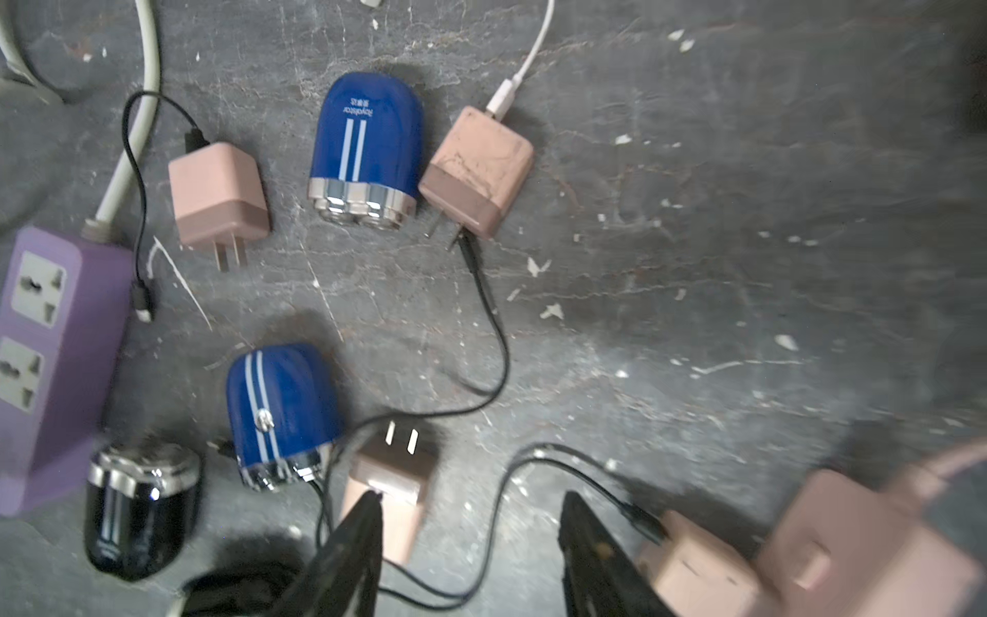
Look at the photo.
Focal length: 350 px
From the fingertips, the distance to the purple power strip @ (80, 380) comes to 0.260m.
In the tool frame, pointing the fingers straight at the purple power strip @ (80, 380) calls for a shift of 0.236m to the left and 0.039m down.
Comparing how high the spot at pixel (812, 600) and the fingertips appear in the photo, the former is lower.
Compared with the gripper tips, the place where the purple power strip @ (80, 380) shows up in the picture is higher.
